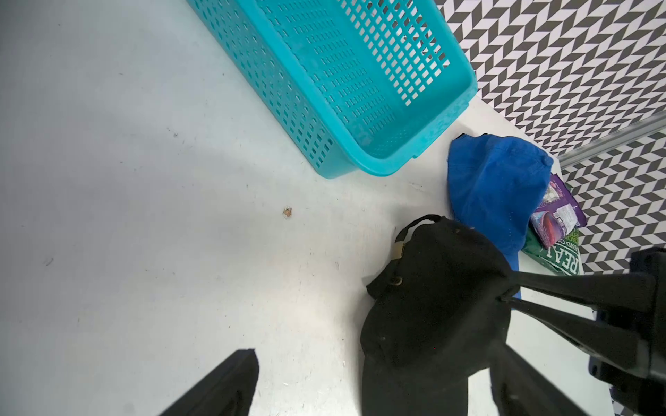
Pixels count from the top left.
I'm checking: the point at (x=188, y=111) further than 35 cm from the camera? (Y/N)

N

The point at (x=296, y=204) is how far from the camera?

25.9 cm

how far away is the point at (x=215, y=379) from the camera in this shot

7.4 cm

is the point at (x=383, y=86) closer than 85 cm to the camera
(Y/N)

Y

